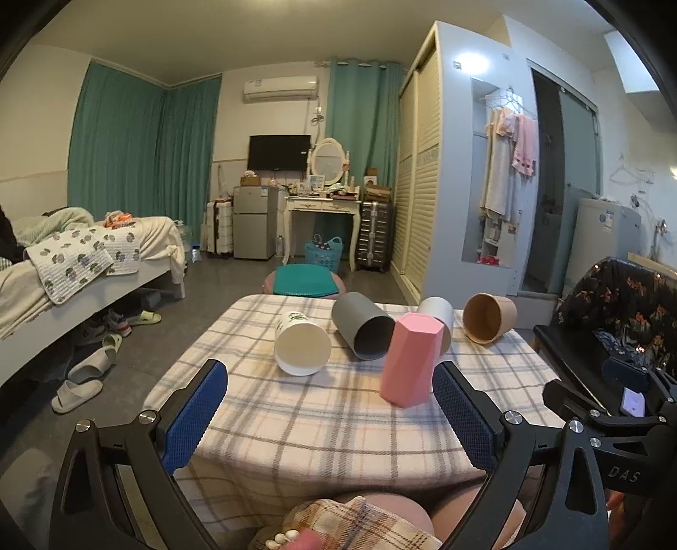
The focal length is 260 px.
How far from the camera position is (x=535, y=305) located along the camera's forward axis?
1.476 m

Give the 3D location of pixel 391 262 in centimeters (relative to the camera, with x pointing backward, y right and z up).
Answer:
(-270.6, 66.1, 29.3)

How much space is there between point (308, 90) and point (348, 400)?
3.161 metres

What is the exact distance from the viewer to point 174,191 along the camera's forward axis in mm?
2977

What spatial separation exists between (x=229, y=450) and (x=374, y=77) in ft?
11.168

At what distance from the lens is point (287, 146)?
8.622 feet

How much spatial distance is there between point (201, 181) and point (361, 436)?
3.552 metres

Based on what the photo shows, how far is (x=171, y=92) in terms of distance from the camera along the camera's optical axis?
7.912ft

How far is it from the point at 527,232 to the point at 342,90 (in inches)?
97.50

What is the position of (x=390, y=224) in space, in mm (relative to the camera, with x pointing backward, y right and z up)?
(-2516, 618, 660)

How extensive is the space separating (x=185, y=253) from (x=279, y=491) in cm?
289.7

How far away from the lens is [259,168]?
2.732m

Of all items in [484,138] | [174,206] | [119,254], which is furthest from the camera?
[174,206]

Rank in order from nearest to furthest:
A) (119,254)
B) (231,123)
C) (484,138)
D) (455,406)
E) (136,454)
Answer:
1. (136,454)
2. (455,406)
3. (119,254)
4. (484,138)
5. (231,123)

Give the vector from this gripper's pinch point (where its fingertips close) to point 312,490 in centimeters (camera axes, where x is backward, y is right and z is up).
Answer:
(-5.7, -1.5, -14.9)

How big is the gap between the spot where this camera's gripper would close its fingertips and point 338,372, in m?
0.213

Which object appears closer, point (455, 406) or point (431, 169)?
point (455, 406)

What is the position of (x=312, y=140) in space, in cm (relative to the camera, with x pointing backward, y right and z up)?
(-262.1, -19.2, 170.4)

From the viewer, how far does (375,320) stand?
39.0 cm

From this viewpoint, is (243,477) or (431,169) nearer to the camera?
(243,477)

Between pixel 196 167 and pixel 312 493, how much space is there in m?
3.670

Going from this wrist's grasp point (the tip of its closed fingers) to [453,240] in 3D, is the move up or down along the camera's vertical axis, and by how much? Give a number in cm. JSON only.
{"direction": "up", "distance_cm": 32.5}

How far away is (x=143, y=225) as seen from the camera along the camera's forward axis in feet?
4.029

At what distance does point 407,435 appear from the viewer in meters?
0.229

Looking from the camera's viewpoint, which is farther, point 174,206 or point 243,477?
point 174,206

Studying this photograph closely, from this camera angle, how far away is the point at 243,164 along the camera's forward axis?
2777 millimetres

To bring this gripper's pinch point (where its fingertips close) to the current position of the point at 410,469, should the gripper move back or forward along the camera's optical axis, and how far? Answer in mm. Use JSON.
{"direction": "forward", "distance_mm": 57}
